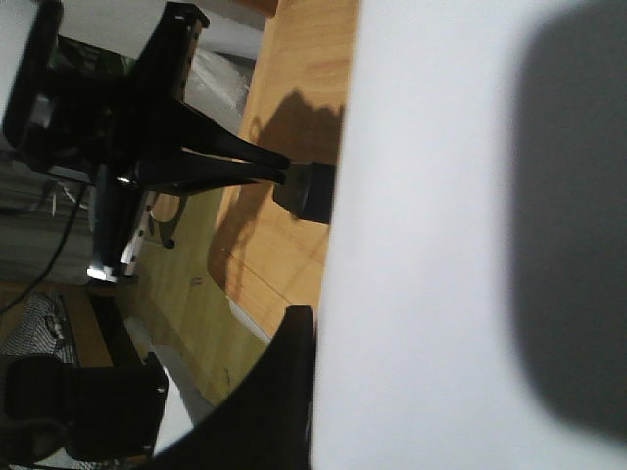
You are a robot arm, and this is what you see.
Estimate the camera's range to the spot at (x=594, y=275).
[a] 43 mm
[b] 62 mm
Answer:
[a]
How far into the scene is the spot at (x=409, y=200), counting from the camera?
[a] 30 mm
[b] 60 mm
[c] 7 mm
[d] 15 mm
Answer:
[b]
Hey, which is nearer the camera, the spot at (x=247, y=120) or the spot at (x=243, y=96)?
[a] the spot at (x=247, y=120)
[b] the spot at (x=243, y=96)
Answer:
[a]
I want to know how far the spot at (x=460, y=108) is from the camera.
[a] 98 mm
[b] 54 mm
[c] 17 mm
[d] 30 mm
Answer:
[b]
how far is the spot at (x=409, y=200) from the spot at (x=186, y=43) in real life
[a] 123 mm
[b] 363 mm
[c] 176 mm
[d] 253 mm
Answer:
[d]
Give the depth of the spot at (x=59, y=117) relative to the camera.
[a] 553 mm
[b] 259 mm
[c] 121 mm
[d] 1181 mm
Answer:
[b]
